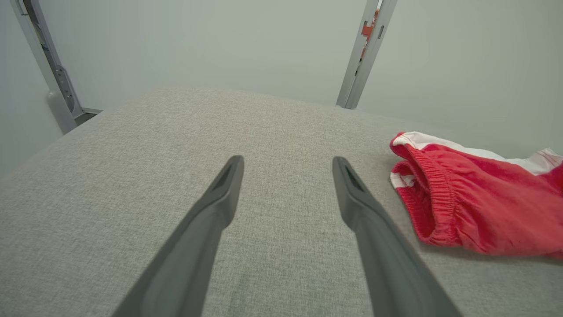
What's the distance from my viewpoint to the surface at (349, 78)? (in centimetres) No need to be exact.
69
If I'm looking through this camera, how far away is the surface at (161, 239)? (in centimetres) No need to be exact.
17
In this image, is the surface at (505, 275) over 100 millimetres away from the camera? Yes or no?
yes
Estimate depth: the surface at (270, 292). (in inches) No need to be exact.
6
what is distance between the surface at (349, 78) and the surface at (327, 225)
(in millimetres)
610
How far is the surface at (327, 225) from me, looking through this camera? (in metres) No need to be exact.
0.19
